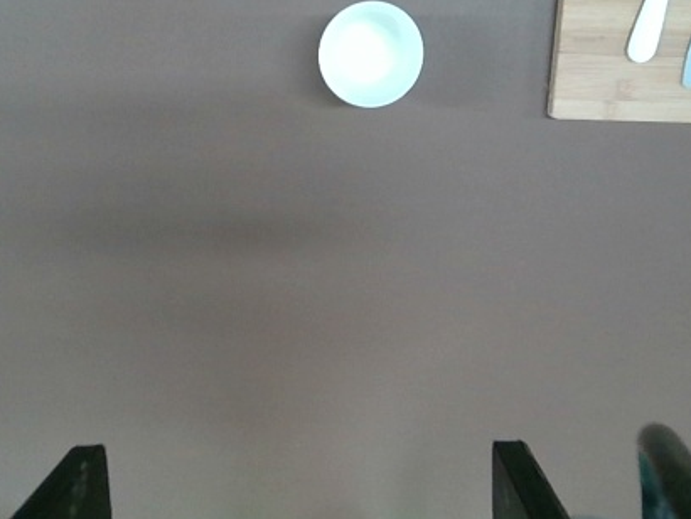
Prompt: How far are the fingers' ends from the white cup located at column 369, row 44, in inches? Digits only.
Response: 15.2

